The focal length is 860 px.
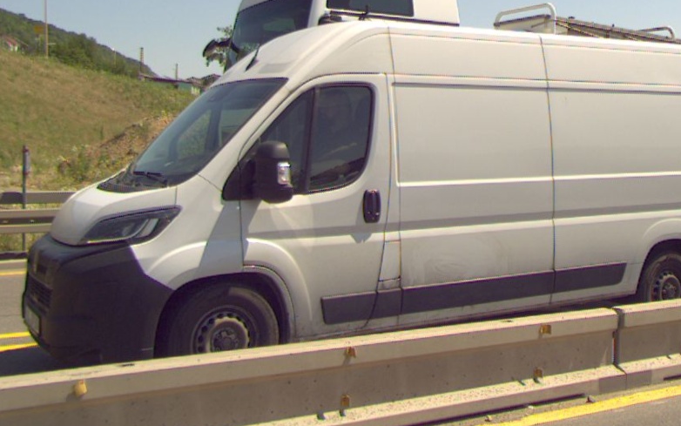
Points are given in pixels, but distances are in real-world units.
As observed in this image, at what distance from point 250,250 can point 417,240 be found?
4.15ft

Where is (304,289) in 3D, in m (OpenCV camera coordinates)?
(-0.22, 0.47, 5.60)

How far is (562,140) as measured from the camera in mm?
6644

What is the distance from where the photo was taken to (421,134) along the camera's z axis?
238 inches

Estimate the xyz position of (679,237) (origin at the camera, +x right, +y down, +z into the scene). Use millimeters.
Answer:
(3012, 214, 7374)

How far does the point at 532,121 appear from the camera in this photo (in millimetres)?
6515

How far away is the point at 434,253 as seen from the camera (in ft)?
20.0

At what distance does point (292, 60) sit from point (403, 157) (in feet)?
5.02

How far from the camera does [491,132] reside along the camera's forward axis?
632cm

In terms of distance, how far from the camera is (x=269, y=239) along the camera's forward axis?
18.1ft

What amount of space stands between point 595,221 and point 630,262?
0.54m

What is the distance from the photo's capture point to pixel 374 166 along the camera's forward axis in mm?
5956

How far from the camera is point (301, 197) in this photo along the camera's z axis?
5668mm

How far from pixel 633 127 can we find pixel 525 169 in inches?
49.3

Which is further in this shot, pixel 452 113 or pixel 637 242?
pixel 637 242

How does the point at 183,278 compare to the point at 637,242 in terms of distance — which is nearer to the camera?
the point at 183,278

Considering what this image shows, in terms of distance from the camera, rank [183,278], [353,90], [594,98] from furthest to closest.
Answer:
[594,98], [353,90], [183,278]

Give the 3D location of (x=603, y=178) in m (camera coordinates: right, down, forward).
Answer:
(2.16, -0.27, 6.87)

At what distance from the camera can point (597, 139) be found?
22.4 feet

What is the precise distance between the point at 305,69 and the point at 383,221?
1.33 metres

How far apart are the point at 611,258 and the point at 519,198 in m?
1.12

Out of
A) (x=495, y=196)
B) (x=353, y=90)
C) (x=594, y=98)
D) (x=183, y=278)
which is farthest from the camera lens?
(x=594, y=98)

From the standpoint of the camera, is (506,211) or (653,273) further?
(653,273)
